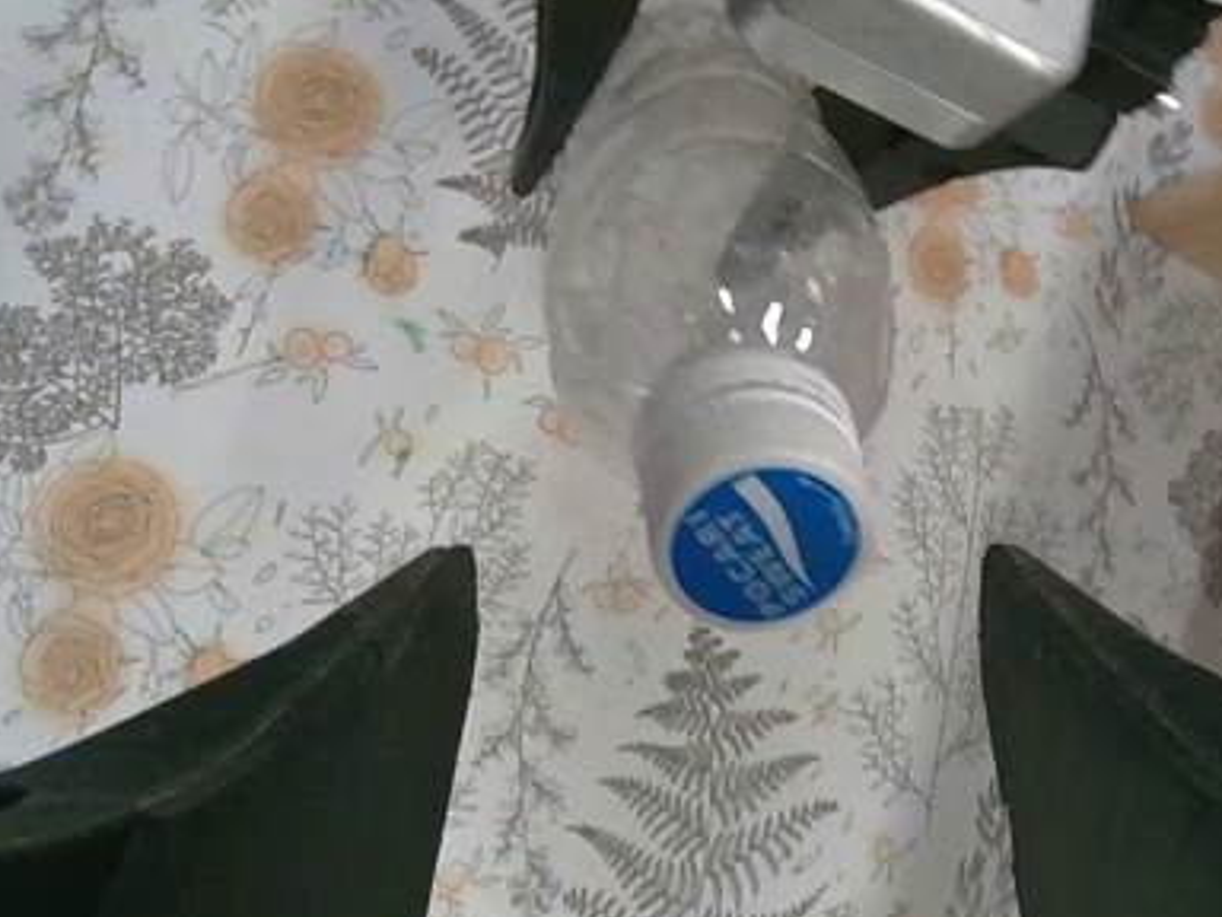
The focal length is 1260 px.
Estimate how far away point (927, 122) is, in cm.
16.9
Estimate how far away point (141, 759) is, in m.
0.08
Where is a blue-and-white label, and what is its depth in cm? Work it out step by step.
Position in the image: (768, 546)
Edge pixels: (673, 546), (860, 546)
Size in pixels = 860 - 673 = 187 px
Actual size ≈ 2.4 cm
Distance = focal length · actual size / size in pixels = 1260 · 2.4 / 187 = 16.2 cm
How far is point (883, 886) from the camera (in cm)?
46.4
